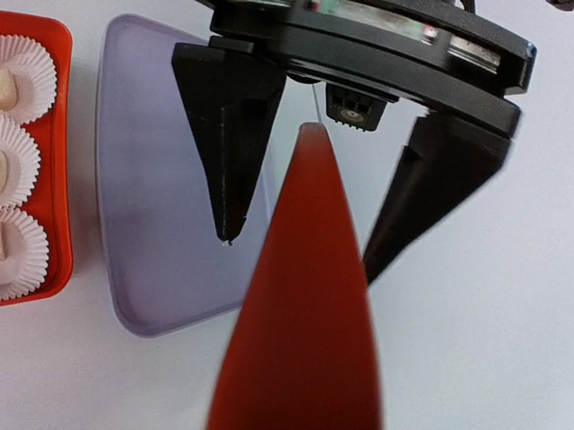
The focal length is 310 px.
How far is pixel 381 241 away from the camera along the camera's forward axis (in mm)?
96

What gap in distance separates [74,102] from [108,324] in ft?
0.607

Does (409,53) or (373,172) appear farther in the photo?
(373,172)

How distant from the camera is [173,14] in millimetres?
295

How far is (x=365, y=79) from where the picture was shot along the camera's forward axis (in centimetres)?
6.9

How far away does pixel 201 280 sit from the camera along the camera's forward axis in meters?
0.292

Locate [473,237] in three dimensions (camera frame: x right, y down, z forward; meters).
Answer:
(0.305, 0.035, 0.421)

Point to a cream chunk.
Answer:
(7, 85)

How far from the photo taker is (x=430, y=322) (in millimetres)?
469

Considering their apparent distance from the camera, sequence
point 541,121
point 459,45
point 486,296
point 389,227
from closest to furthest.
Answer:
1. point 459,45
2. point 389,227
3. point 541,121
4. point 486,296

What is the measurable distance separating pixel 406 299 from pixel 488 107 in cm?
49.9

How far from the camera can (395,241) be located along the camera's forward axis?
0.308 feet

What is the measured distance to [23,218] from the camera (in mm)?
153

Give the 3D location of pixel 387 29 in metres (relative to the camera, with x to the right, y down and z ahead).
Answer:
(0.026, -0.045, 0.062)

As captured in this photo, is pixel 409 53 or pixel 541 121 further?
pixel 541 121

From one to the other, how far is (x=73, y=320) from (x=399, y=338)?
1.679ft

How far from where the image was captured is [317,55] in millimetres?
69

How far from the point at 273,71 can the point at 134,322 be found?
0.223 m

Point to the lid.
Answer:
(305, 323)
